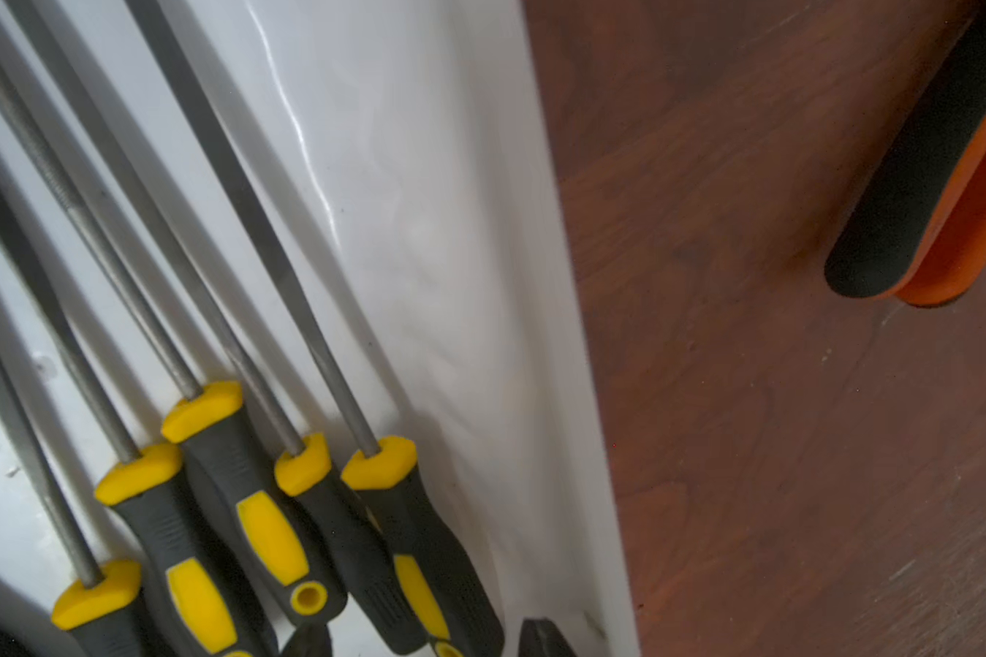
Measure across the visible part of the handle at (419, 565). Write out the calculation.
Physical span ~ 1.7 cm
Edge pixels: (397, 578), (460, 544)
Span in pixels = sqrt((460 - 397)**2 + (578 - 544)**2) = 72 px
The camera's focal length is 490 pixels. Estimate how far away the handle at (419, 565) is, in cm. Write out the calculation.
Distance = focal length * physical span / span in pixels = 490 * 1.7 / 72 = 11.6 cm
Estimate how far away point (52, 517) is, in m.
0.101
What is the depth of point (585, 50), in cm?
11.3
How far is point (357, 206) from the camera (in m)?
0.105
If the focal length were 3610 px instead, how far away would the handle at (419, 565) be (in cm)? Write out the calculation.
Distance = focal length * physical span / span in pixels = 3610 * 1.7 / 72 = 85.2 cm
